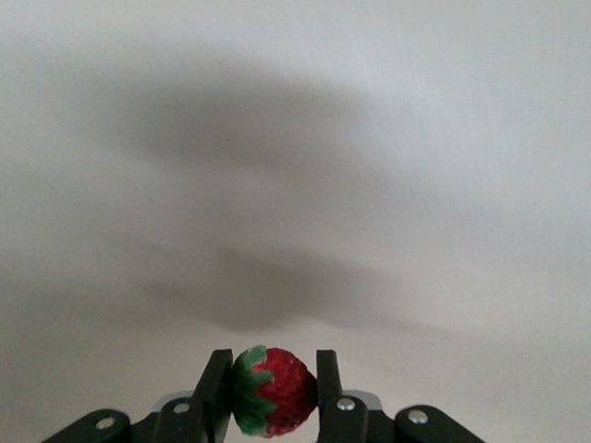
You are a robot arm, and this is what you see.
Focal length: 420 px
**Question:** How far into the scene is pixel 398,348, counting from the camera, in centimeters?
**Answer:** Pixel 398,348 sits about 21.3 centimeters away.

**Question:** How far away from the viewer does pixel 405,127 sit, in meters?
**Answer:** It's about 0.183 meters away.

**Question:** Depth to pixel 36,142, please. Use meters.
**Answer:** 0.193 meters, roughly.

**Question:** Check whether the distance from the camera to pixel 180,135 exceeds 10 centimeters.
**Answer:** yes

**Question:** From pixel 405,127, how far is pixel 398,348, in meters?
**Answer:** About 0.112 meters.

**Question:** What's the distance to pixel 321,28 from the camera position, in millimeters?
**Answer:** About 174 millimeters from the camera.

